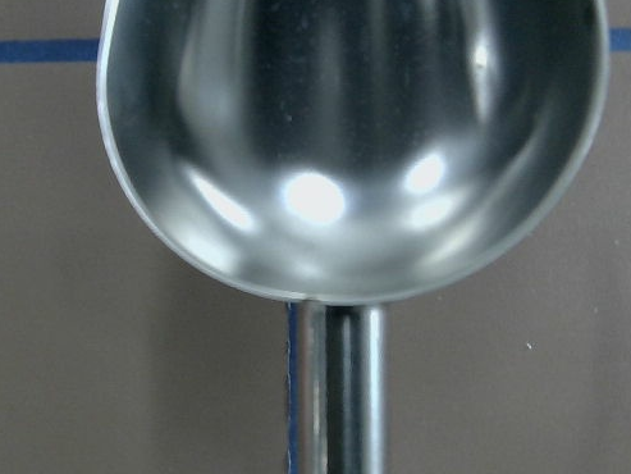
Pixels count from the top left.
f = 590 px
Query: Along the viewing direction, how far away is point 64,401 in mm?
Result: 253 mm
Query: Please report the distance between the lens and point 73,359. Report lengths in mm.
Result: 254 mm
Query: Work out how far point 577,131 is from the camera's viewpoint. Report lengths in mm.
Result: 127 mm
Query: Does point 483,133 appear deeper in the image than point 611,165? (Y/N)
Result: N
Query: What is the distance between point 611,165 and point 172,145, measured point to point in mm?
Result: 205 mm
Query: Give me the range from the camera to point 172,145. Report lengths in mm.
Result: 136 mm
